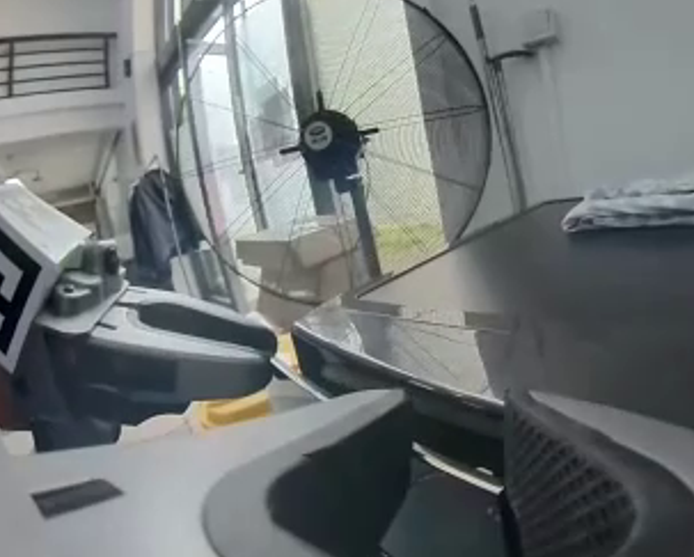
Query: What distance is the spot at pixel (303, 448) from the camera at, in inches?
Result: Maybe 3.2 inches.
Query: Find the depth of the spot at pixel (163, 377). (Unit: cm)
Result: It's roughly 18.8 centimeters from the lens.
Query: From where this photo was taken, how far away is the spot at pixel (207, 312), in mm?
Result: The depth is 245 millimeters.
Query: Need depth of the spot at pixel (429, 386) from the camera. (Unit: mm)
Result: About 139 millimeters.
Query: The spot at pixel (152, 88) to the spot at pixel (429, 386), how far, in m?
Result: Just about 4.599 meters.
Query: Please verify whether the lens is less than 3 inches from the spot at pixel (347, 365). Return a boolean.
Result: False
